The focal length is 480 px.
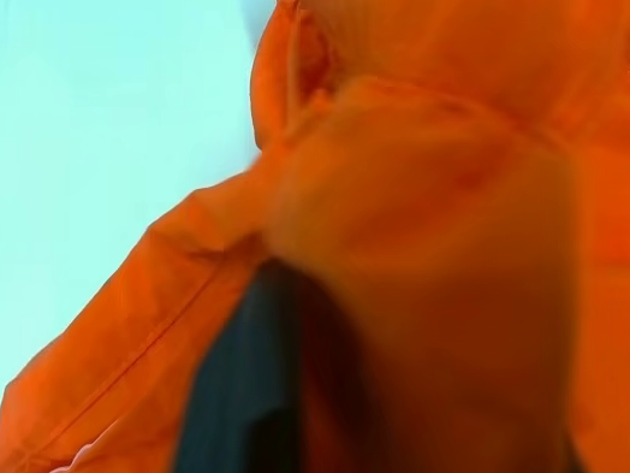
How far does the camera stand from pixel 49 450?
0.356ft

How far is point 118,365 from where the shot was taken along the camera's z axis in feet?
0.36

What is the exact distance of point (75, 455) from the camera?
0.352ft

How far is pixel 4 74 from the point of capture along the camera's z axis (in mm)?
327

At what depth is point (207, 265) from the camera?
4.42 inches

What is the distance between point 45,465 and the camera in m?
0.11

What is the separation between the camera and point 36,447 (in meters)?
0.11

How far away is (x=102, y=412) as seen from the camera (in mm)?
108

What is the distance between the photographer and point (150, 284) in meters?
0.11

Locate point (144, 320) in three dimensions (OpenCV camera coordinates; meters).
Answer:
(-0.040, 0.020, 0.112)

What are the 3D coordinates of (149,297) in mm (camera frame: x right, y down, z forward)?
(-39, 15, 113)
